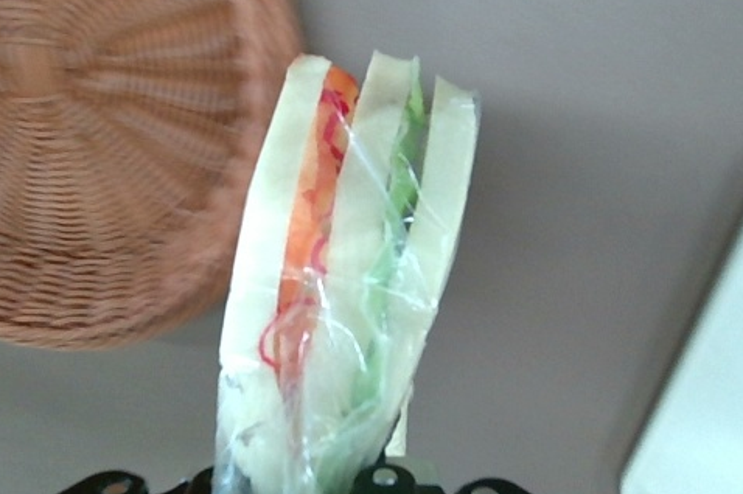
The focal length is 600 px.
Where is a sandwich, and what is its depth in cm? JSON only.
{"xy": [342, 322], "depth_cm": 14.0}
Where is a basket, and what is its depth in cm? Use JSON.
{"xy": [47, 89], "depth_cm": 31.9}
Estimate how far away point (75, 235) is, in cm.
35.0
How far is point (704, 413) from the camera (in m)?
0.359
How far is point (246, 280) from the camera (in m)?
0.141
